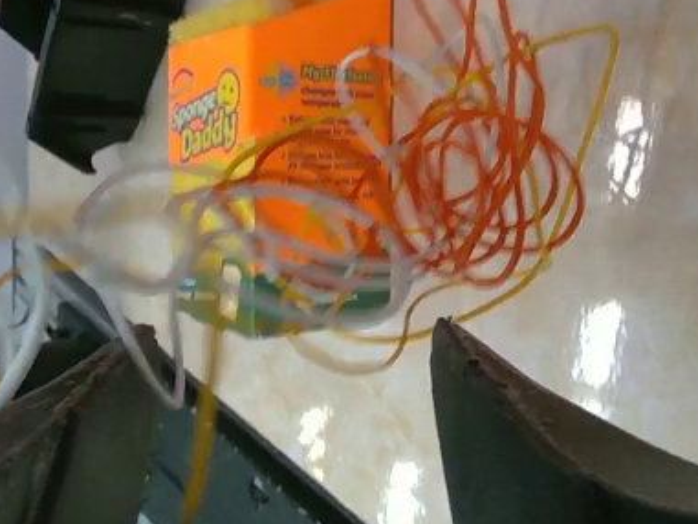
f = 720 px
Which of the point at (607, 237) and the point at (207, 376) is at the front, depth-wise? The point at (607, 237).
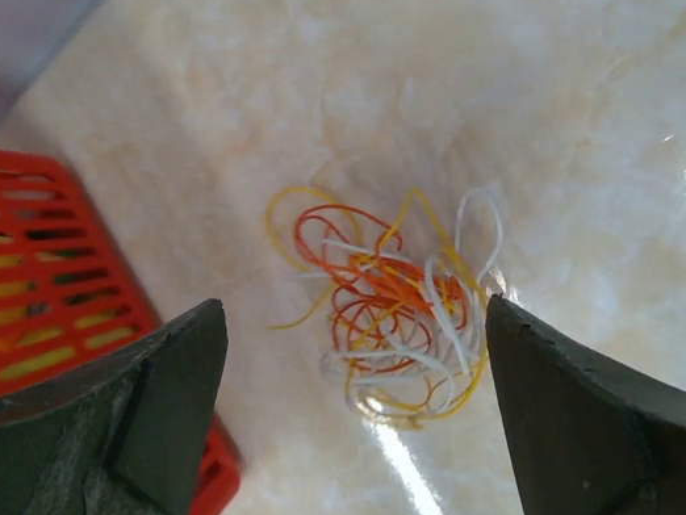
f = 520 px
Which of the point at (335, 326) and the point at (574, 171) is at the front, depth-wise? The point at (574, 171).
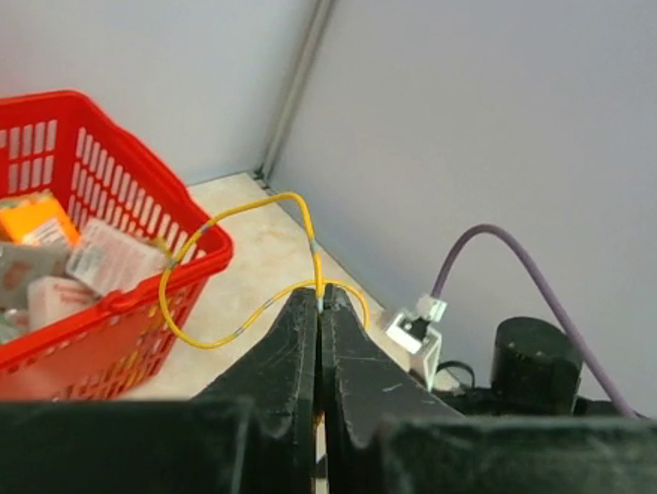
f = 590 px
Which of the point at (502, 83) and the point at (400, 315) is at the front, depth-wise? The point at (400, 315).
